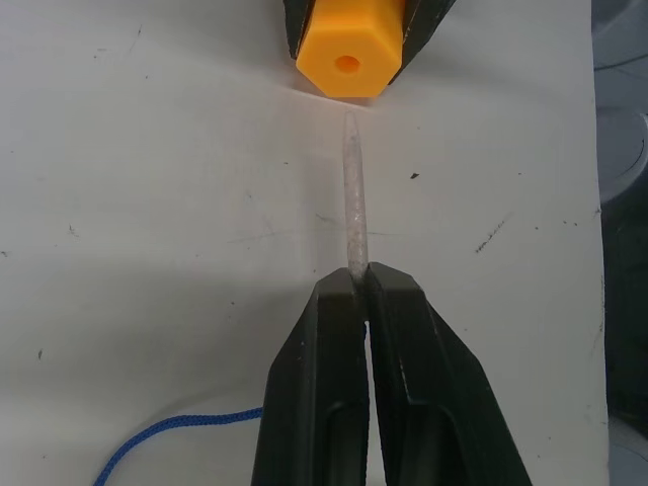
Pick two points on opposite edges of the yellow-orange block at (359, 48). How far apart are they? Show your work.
Physical size ≈ 2.8 cm
Opposite edges: (300, 48), (401, 48)
Size in pixels = 401 - 300 = 101 px
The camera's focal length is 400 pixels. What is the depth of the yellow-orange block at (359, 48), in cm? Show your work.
Distance from the camera = focal length · physical size / size in pixels = 400 · 2.8 / 101 = 11.1 cm
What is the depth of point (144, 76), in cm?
12.4
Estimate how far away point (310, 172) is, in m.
0.125
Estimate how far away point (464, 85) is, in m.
0.145
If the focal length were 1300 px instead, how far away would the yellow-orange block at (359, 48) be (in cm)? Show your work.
Distance from the camera = focal length · physical size / size in pixels = 1300 · 2.8 / 101 = 36.0 cm
